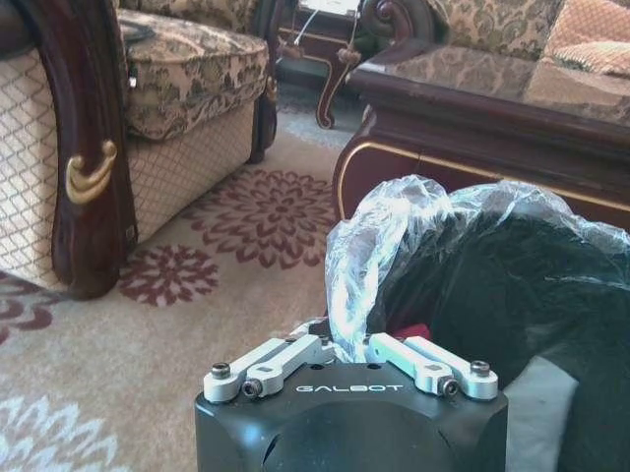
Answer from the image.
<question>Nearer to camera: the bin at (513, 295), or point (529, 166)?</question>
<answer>the bin at (513, 295)</answer>
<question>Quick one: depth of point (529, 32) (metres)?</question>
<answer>1.915 m</answer>
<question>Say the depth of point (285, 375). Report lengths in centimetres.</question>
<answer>14.5 cm</answer>
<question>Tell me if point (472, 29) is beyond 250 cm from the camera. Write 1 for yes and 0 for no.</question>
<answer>0</answer>
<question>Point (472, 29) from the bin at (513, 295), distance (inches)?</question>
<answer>84.1 in</answer>
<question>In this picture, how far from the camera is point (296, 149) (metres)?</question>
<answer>1.654 m</answer>
